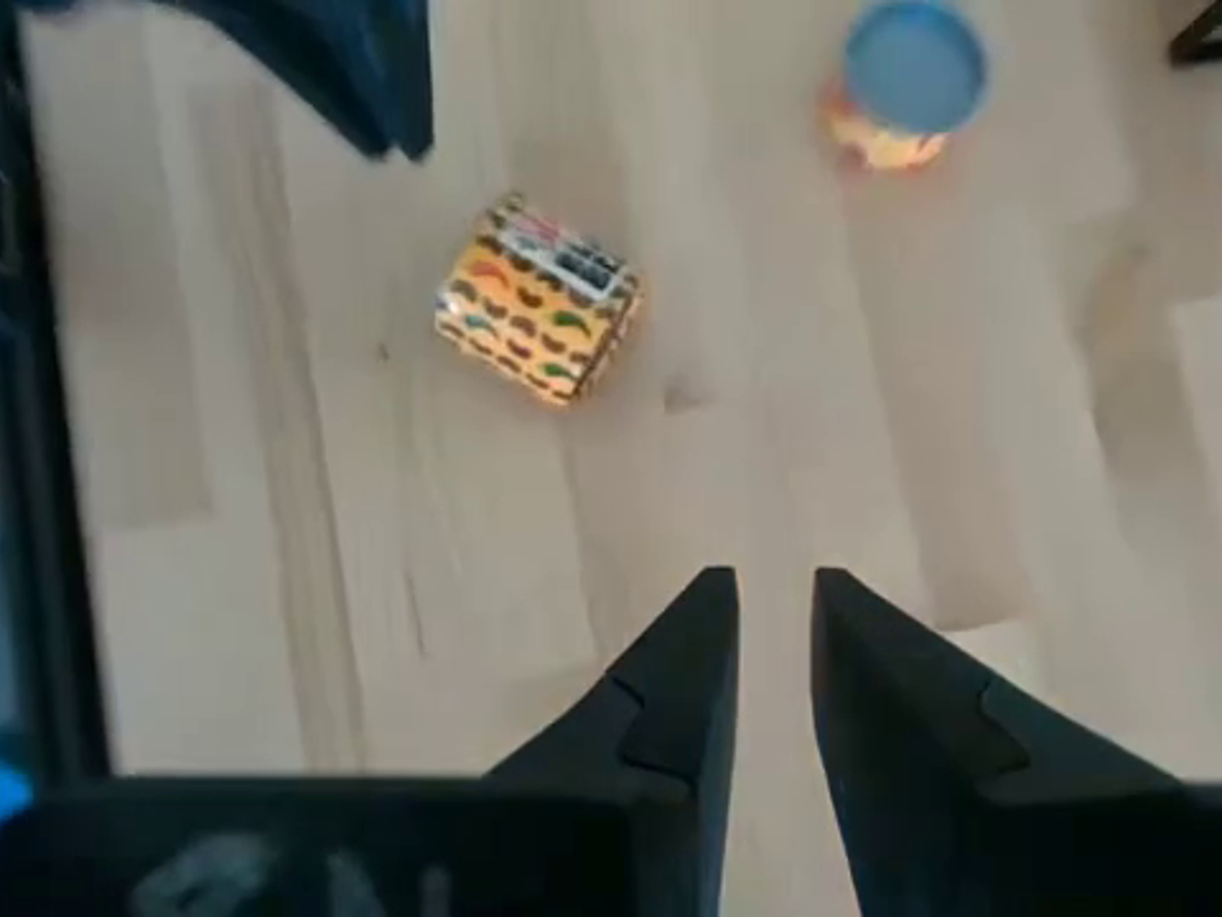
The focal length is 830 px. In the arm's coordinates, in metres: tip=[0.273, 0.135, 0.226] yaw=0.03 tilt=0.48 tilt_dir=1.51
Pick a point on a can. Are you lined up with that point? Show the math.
Can: pixel (905, 90)
Going straight down, the gripper lands at: (696, 568)
Offset right in the image ≈ 0.085 m
Offset up in the image ≈ 0.201 m
Image right, in the arm's axes = (cos(yaw), sin(yaw)) = (cos(0.03), sin(0.03)) = (1.000, 0.030)
Image up, in the arm's axes = (-sin(yaw), cos(yaw)) = (-0.030, 1.000)
Move = offset right × image right + offset up × image up = 0.085 × (1.000, 0.030) + 0.201 × (-0.030, 1.000) = (0.079, 0.204) m
Goal = tip + move = (0.273, 0.135) + (0.079, 0.204) = (0.352, 0.339) m
Distance to move = √(0.079² + 0.204²) = 0.219 m
Lined up (within 0.02 m)? 0.219 ≥ 0.02, so no
